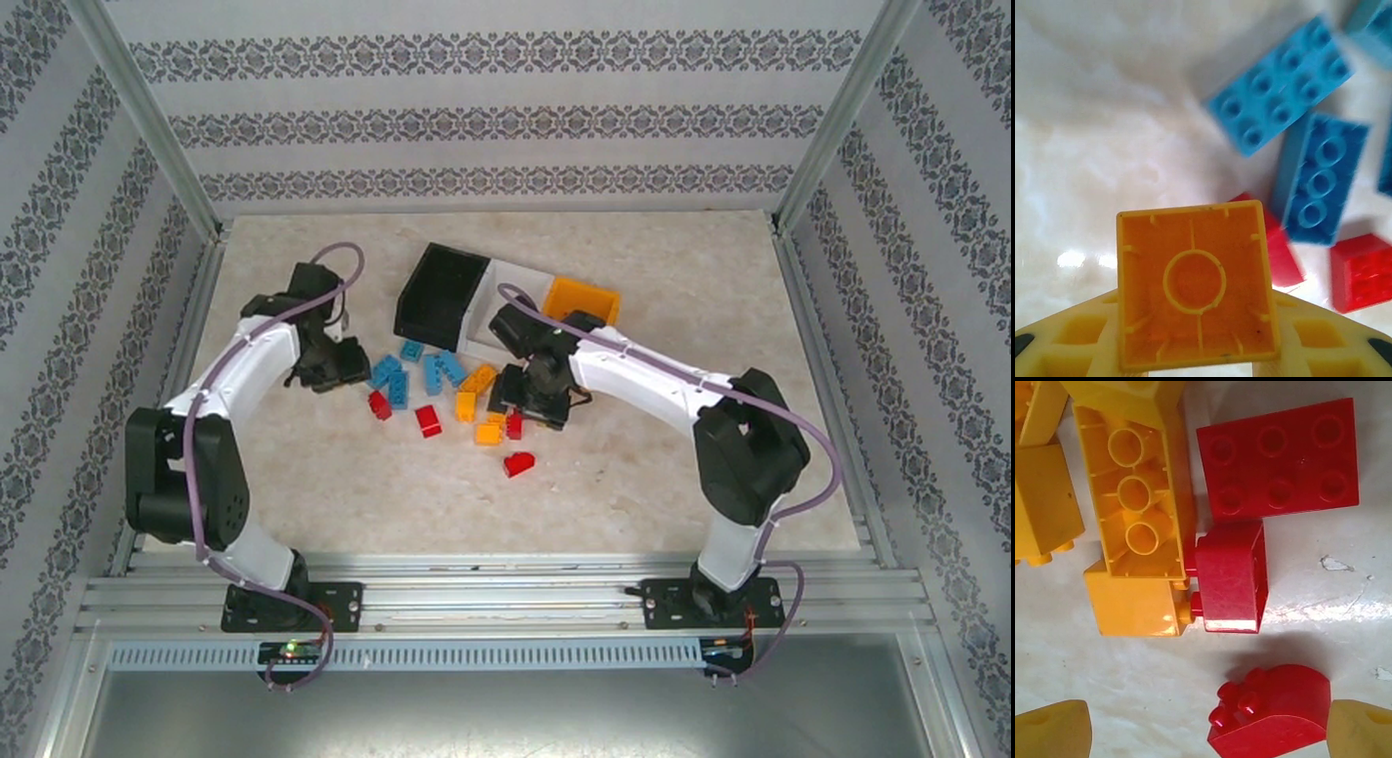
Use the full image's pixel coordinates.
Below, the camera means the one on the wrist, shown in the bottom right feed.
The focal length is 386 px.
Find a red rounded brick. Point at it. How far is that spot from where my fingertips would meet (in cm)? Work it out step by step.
Where the fingertips would meet: at (1209, 718), depth: about 9.3 cm
Red rounded brick: at (1270, 714), depth: about 14.6 cm
Forward = object depth - fingertip depth = 14.6 - 9.3 = 5.3 cm
Right of the fingertips: about 2.4 cm
Down from the fingertips: about 1.8 cm
Total distance = sqrt(forward^2 + right^2 + down^2) = sqrt(5.3^2 + 2.4^2 + 1.8^2) = 6.1 cm
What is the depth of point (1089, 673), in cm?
20.4
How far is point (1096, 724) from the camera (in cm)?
22.0
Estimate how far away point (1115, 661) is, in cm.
19.7
